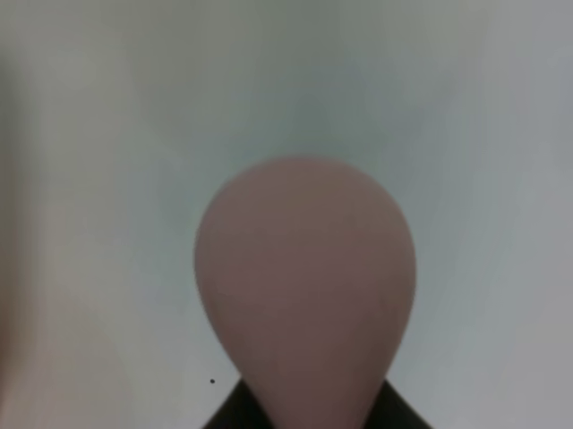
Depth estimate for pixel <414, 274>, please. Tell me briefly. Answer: Pixel <414, 274> sits 0.312 metres from the camera.
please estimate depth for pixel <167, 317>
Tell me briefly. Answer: The z-distance from the camera to pixel <167, 317> is 0.310 metres.
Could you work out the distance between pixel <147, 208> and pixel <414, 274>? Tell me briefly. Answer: The straight-line distance between pixel <147, 208> and pixel <414, 274> is 0.155 metres.
